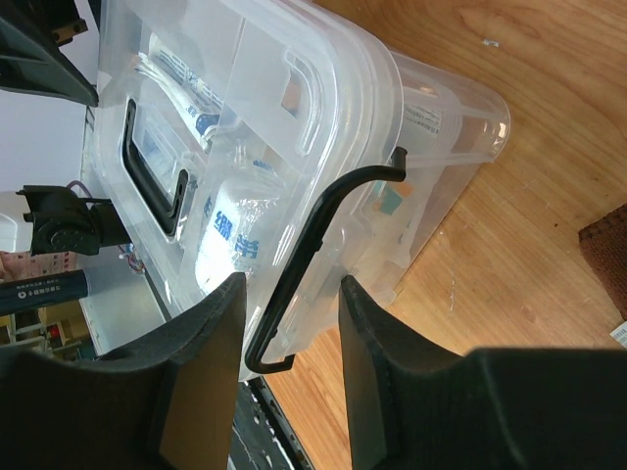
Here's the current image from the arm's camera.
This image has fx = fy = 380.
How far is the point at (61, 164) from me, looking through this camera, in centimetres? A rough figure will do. Estimated at 78cm.
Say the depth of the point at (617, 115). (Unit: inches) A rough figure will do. About 6in.
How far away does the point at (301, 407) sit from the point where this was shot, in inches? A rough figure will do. 14in or so.
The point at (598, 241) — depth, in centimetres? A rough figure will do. Looks like 16cm.
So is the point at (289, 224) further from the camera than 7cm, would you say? Yes.
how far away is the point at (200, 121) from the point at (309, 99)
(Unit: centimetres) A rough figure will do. 7cm
